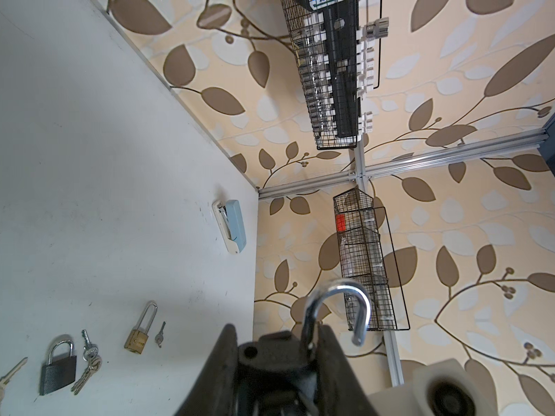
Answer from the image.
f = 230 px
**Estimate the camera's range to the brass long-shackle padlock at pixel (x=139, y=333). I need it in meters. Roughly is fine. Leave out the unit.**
0.38

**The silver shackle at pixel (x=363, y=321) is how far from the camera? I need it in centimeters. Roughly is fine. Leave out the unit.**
9

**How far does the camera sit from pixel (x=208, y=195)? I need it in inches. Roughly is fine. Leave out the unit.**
25

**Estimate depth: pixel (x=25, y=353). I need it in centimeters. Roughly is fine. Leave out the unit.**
26

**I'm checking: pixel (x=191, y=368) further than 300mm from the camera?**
Yep

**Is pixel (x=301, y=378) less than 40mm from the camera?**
Nope

